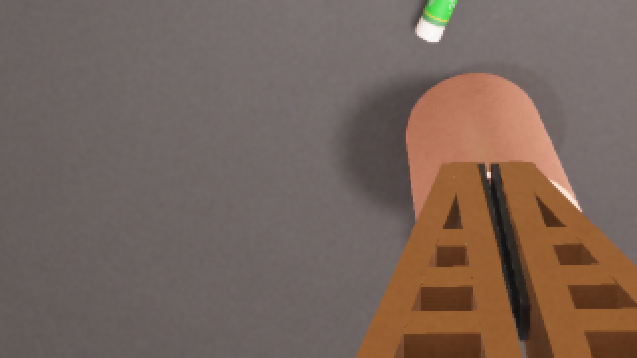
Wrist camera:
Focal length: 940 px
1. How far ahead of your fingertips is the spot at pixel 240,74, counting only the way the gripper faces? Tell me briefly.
The spot at pixel 240,74 is 0.381 m ahead.
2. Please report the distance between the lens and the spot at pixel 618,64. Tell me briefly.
0.547 m.
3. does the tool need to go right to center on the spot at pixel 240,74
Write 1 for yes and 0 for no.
0
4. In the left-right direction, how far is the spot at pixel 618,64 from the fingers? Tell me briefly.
Best guess: 0.125 m right.
